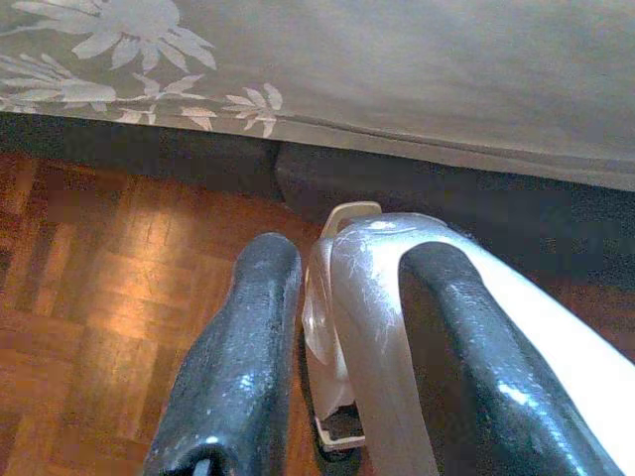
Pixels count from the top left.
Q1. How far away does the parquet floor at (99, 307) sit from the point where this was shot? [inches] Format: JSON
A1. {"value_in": 23.5}

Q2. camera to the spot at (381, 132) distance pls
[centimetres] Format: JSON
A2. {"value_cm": 24.4}

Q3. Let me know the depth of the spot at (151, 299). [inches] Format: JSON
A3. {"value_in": 23.4}

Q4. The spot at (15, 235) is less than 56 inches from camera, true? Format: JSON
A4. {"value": true}

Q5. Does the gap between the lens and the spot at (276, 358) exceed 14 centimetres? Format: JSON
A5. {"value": false}

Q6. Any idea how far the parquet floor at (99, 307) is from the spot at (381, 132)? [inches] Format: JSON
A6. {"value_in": 20.9}

